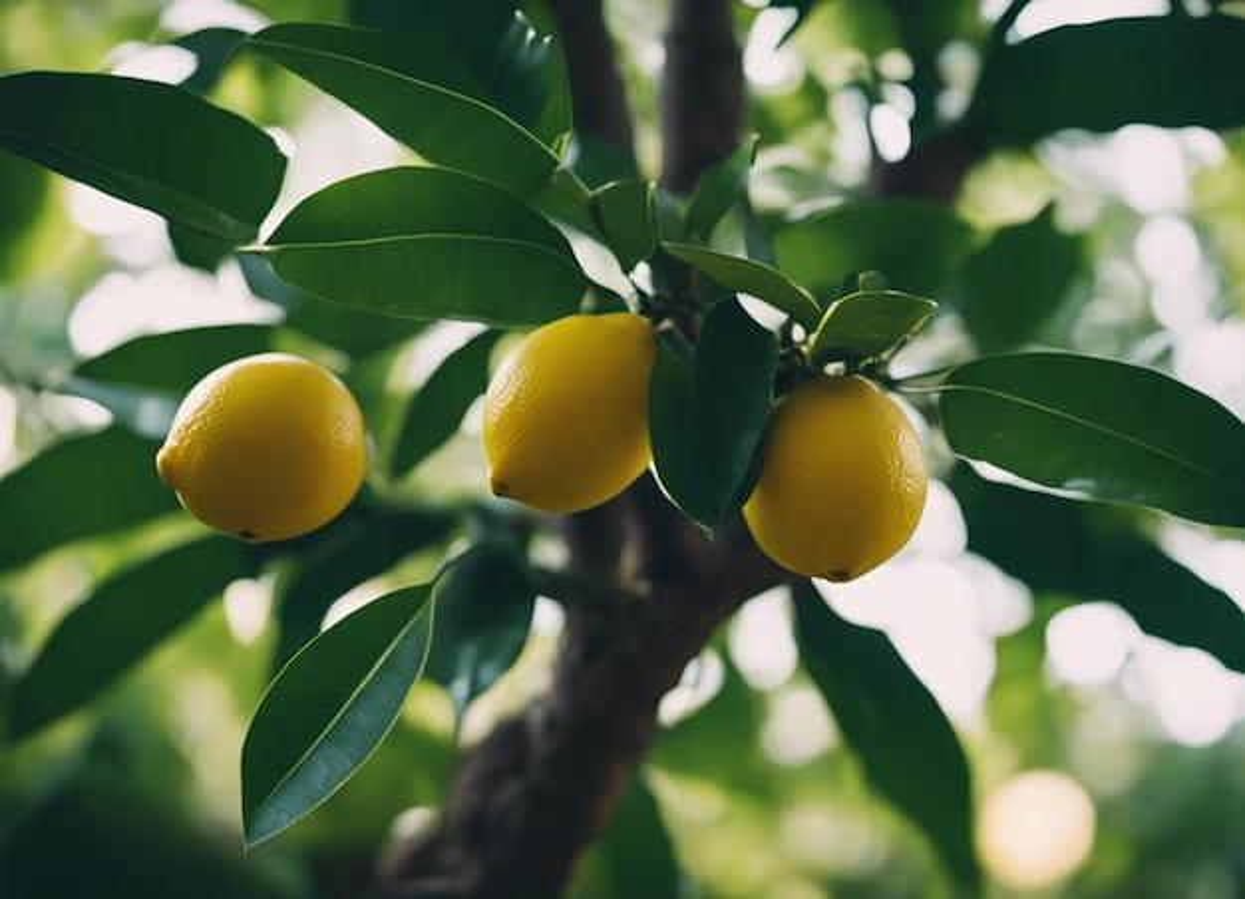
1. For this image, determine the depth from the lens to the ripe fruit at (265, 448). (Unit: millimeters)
Roughly 643 millimeters.
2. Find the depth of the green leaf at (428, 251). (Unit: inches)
Depth: 25.2 inches.
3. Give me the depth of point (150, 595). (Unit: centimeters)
Approximately 88.0 centimeters.
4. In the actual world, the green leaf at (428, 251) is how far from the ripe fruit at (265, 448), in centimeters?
Estimated: 8.6 centimeters.
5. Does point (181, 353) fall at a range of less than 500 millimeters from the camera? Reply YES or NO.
NO.
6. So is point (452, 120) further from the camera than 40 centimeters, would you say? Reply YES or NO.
YES.
